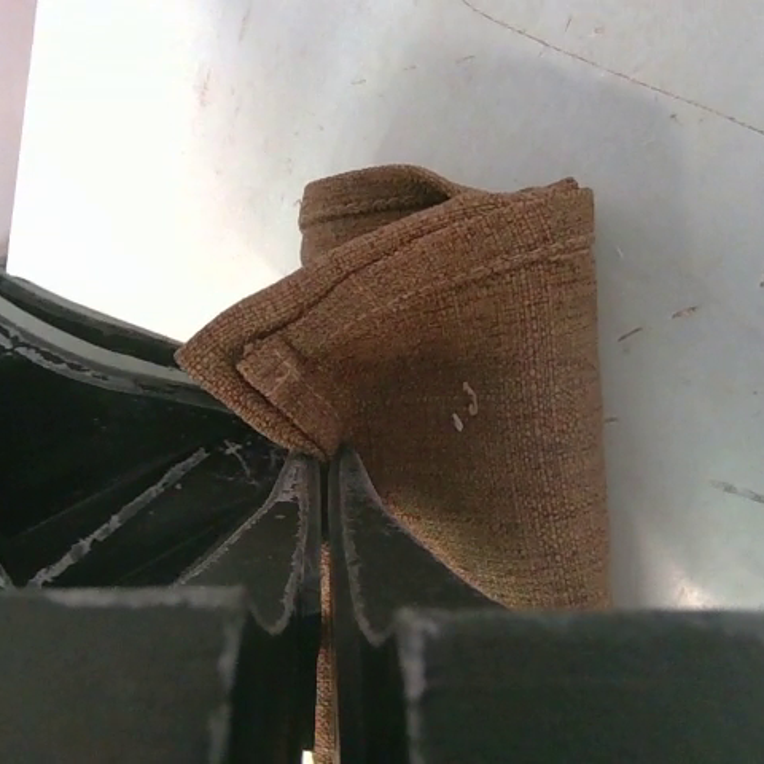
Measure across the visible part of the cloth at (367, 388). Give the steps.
Real size ≈ 7.2 cm
Edge pixels: (211, 392), (599, 384)
Apparent size = √((599 - 211)² + (392 - 384)²) = 388 px
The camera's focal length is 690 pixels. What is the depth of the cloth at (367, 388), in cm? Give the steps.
Depth = focal length × real size / apparent size = 690 × 7.2 / 388 = 12.8 cm
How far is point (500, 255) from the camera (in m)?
0.120
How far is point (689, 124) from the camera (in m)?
0.119
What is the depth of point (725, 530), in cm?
12.3
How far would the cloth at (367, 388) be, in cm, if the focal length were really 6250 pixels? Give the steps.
Depth = focal length × real size / apparent size = 6250 × 7.2 / 388 = 116.0 cm
